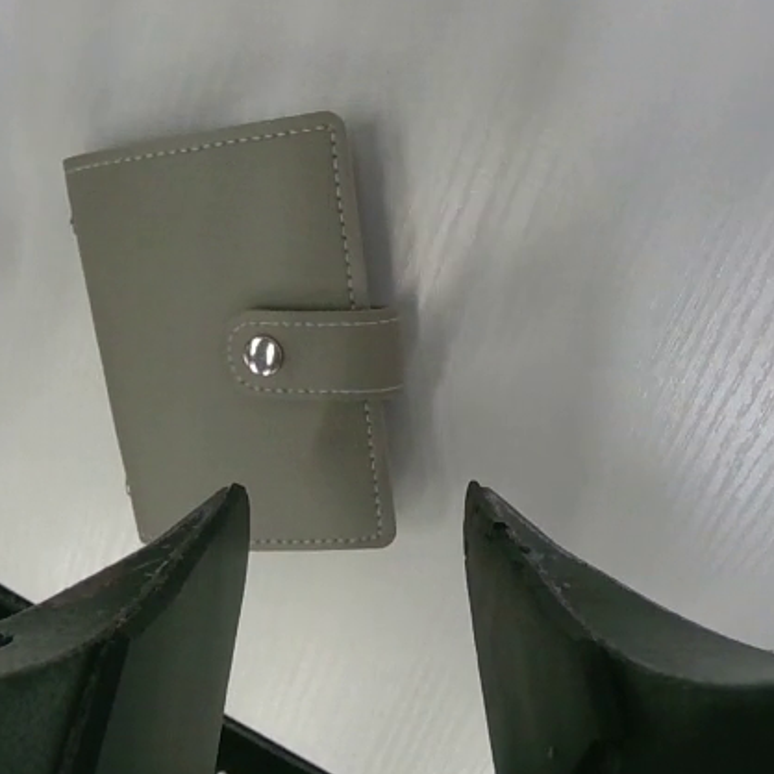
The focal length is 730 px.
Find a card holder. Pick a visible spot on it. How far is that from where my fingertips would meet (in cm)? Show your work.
Where the fingertips would meet: at (355, 503), depth ≈ 14.9 cm
Card holder: at (252, 365), depth ≈ 17.4 cm
Ahead = object depth − fingertip depth = 17.4 − 14.9 = 2.5 cm
Right of the fingertips ≈ -2.5 cm
Down from the fingertips ≈ -2.9 cm
Total distance = √(ahead² + right² + down²) = √(2.5² + (-2.5)² + (-2.9)²) = 4.6 cm
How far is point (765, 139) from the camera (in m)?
0.146
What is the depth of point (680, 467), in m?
0.169
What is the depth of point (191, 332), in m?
0.181
